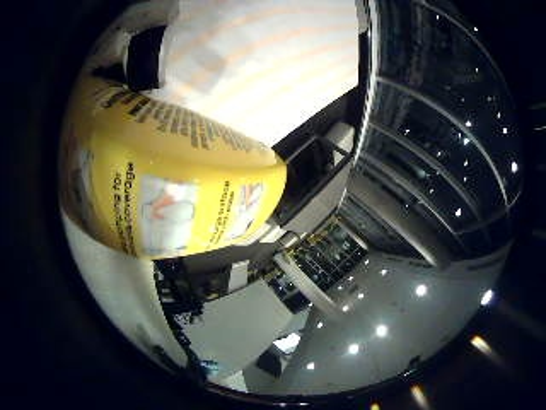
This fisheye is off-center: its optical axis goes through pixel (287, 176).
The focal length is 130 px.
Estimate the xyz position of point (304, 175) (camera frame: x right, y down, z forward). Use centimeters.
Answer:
(20.8, 11.1, 204.5)

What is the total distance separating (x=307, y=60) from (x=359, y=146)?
83.27 inches

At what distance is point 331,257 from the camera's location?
3933mm

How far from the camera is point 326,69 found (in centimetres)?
36.5

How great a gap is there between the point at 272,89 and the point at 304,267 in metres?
5.466

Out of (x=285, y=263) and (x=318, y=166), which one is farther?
(x=285, y=263)

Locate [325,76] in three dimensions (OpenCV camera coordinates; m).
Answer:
(0.116, -0.320, 0.379)

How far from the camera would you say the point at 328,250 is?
13.401 ft

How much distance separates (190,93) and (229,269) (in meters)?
3.579

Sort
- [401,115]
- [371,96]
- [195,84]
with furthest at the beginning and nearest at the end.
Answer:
[401,115], [371,96], [195,84]

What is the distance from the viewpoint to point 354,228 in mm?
3686

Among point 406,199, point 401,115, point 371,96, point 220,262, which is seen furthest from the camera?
point 406,199

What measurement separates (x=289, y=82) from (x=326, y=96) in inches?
7.82

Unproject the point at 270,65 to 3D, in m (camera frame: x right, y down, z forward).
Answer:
(-0.051, -0.243, 0.253)

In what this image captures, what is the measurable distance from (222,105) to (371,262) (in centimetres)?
466.8

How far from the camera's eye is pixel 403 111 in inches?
67.31

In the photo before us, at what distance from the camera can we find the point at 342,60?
0.381m

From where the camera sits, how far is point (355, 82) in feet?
1.709

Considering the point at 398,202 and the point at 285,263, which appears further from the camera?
the point at 285,263

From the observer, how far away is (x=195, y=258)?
4.802ft

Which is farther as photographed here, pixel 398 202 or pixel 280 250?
pixel 280 250

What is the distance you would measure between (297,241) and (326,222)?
106.0 centimetres

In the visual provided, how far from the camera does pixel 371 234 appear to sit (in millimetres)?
3241
